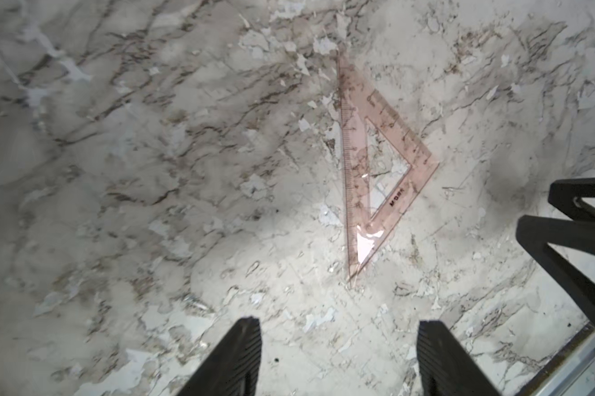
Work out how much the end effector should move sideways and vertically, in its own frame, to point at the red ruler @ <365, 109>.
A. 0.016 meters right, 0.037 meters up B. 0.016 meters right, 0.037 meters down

A.

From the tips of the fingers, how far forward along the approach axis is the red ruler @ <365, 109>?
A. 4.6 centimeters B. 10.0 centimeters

B.

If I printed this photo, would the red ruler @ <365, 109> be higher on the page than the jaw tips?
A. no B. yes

B.

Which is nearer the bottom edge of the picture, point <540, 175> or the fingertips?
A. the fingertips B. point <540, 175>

A.

